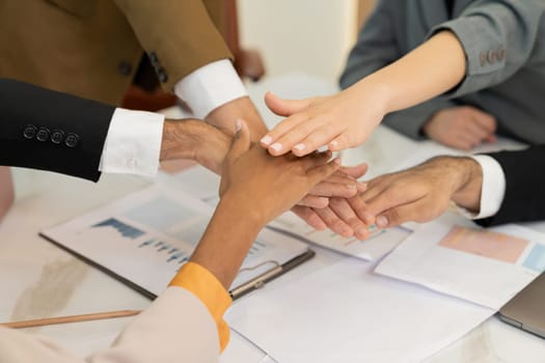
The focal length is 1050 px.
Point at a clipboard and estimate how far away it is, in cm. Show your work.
Pixel: (164, 242)
Edge pixels: (44, 229), (311, 256)
Span in the image = √((311 − 44)² + (256 − 229)²) = 268 px
Actual span ≈ 32.0 cm
Depth = focal length × actual span ÷ span in the image = 1050 × 32.0 ÷ 268 = 125.4 cm
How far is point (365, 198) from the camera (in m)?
1.24
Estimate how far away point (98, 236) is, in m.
1.26
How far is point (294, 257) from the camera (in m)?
1.21
